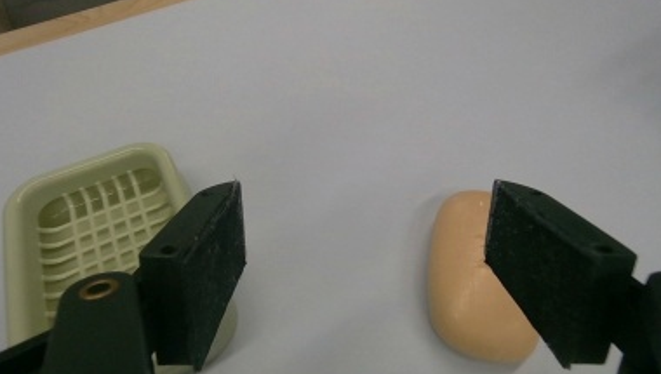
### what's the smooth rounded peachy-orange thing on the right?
It looks like a bar of soap.

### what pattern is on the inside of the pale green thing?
open grid of slots

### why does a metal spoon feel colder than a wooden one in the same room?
Metal conducts heat away from your hand faster than wood does.

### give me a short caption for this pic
Black gripper jaws above a pale surface with a green slotted dish and a smooth orange bar.

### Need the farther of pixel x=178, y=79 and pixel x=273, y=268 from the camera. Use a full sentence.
Out of pixel x=178, y=79 and pixel x=273, y=268, the one further from the camera is pixel x=178, y=79.

